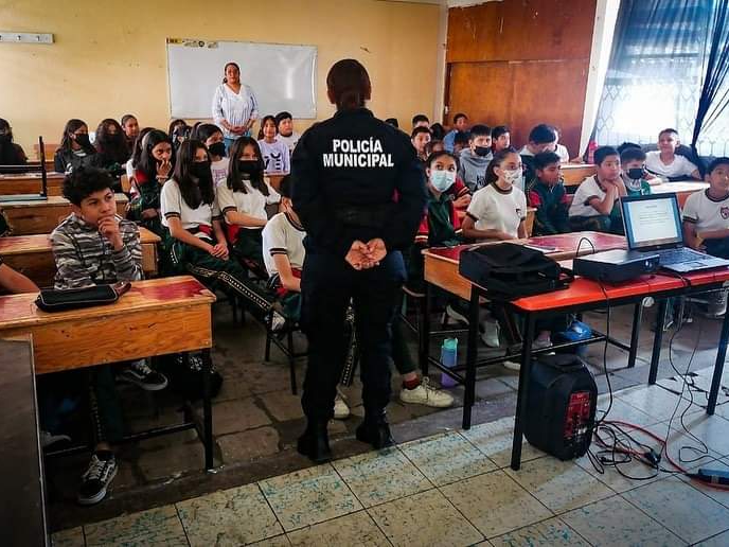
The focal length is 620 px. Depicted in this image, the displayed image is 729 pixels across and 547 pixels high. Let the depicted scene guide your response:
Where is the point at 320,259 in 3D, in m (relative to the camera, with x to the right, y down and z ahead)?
(-0.16, -0.05, 2.31)

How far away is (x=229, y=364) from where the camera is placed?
343 centimetres

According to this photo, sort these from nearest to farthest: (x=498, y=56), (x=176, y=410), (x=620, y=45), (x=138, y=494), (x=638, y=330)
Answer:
1. (x=138, y=494)
2. (x=176, y=410)
3. (x=638, y=330)
4. (x=620, y=45)
5. (x=498, y=56)

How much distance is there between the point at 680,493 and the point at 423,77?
27.5ft

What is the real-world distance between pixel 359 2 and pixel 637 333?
7.15 meters

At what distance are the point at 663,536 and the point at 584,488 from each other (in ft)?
1.04

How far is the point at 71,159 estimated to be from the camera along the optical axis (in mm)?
5539

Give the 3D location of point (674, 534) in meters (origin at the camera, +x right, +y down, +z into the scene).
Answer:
(1.04, 0.88, 2.13)

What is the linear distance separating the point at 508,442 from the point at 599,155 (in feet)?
9.25

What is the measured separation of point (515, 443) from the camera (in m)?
2.46

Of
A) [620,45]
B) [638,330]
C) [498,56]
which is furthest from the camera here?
[498,56]

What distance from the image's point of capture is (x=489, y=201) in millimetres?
3699

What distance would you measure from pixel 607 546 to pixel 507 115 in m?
7.13

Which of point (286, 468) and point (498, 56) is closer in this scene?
point (286, 468)

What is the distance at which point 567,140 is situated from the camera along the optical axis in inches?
299

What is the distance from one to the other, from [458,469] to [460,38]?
26.3ft

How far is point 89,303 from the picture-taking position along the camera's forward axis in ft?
6.87

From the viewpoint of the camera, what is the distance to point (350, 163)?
2236 millimetres

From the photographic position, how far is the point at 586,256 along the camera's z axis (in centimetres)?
288

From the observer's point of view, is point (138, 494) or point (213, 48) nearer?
point (138, 494)

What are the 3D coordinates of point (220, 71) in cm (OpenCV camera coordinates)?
(-192, -269, 825)

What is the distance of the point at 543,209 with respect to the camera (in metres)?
4.43
